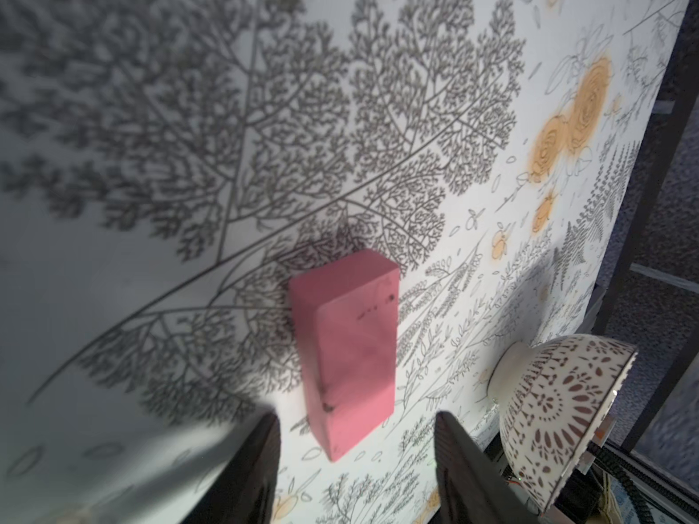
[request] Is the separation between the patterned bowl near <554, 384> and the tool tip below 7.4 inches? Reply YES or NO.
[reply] YES
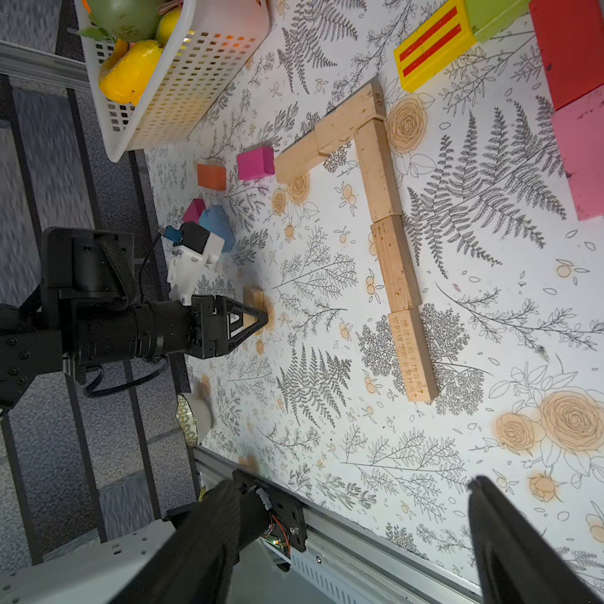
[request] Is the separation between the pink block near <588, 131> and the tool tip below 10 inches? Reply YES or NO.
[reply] YES
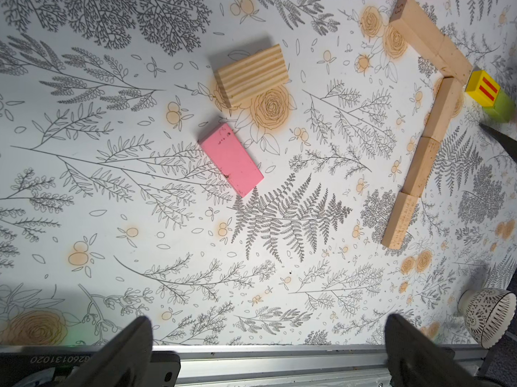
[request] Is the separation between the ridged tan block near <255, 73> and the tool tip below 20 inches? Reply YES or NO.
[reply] YES
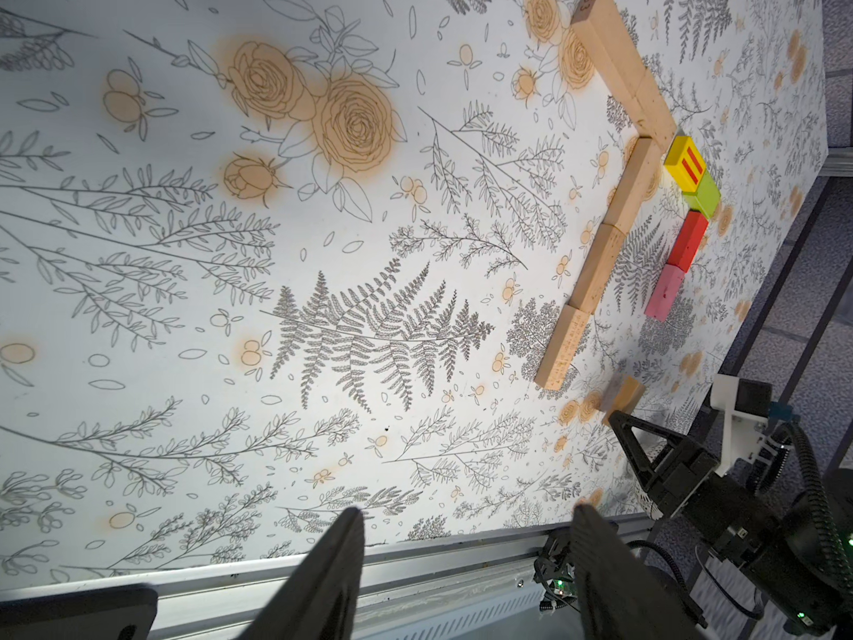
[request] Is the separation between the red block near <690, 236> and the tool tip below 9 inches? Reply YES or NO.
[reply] NO
